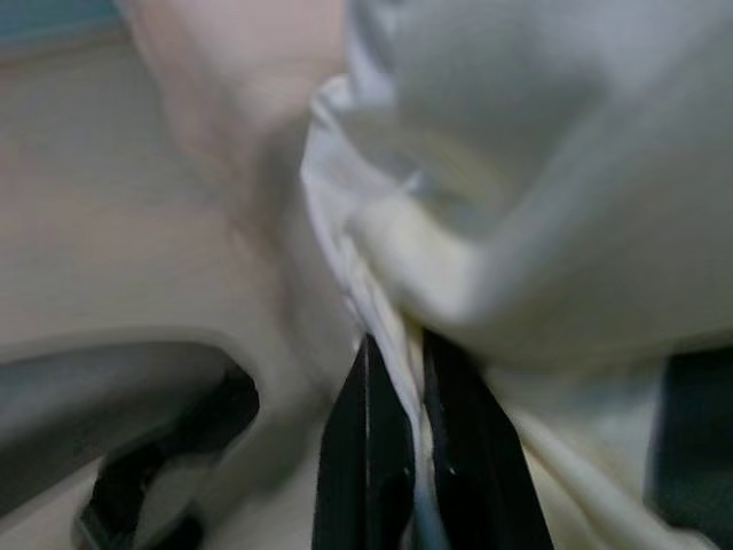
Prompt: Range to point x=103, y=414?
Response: I'd say 11.6 inches.

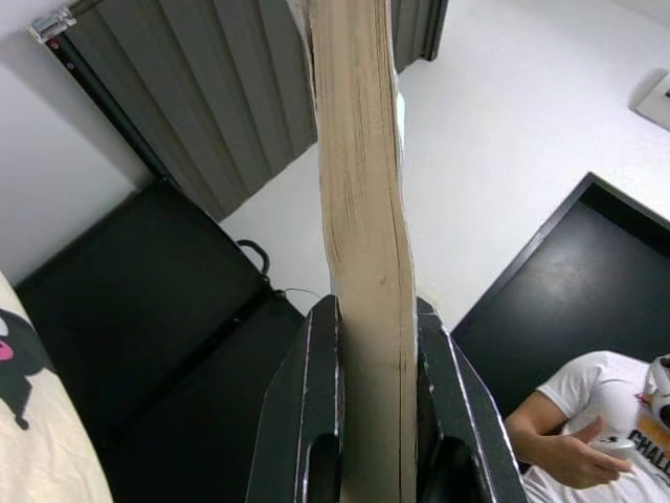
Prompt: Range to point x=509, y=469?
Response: I'd say 2.4 inches.

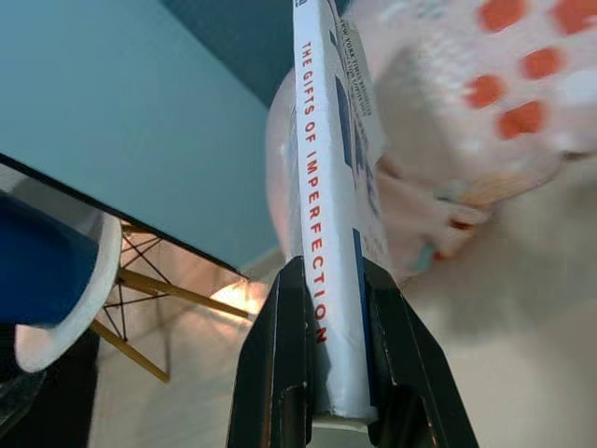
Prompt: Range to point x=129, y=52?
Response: I'd say 22.8 inches.

